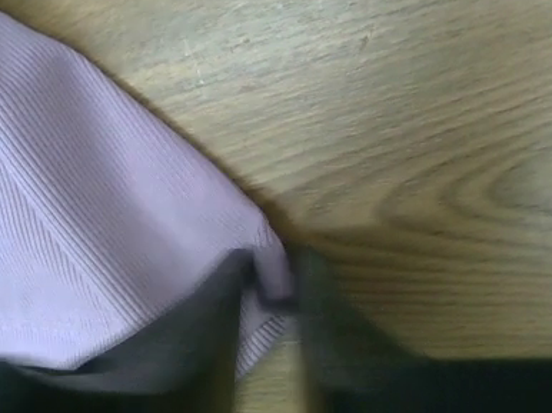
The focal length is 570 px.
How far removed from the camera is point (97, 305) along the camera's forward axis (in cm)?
16.3

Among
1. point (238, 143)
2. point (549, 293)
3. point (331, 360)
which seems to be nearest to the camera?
point (331, 360)

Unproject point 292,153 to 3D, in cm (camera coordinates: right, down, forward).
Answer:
(0.4, -1.4, 14.5)

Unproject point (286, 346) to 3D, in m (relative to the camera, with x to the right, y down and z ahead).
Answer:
(0.003, 0.040, 0.165)

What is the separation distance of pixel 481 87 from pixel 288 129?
0.05 metres

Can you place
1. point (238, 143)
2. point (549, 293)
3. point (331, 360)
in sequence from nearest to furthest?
1. point (331, 360)
2. point (549, 293)
3. point (238, 143)

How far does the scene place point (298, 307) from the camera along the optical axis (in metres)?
0.15

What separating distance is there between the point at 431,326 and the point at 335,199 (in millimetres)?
41

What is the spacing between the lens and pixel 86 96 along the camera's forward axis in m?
0.15

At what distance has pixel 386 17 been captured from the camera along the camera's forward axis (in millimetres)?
126

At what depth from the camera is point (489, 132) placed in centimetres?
12.4

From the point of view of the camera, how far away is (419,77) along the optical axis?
0.13 m

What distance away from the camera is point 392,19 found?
12.5 cm

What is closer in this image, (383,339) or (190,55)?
(383,339)

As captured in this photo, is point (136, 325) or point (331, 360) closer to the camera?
point (331, 360)

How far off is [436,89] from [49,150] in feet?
0.32

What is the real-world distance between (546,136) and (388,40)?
0.04 metres

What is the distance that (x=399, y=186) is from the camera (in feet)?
0.45

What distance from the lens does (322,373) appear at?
0.237ft

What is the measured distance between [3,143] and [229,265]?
2.67 inches

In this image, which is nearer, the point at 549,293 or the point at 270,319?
the point at 549,293

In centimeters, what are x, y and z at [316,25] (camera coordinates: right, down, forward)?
(1.0, -4.3, 13.2)

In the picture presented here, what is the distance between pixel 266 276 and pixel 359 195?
0.105 feet
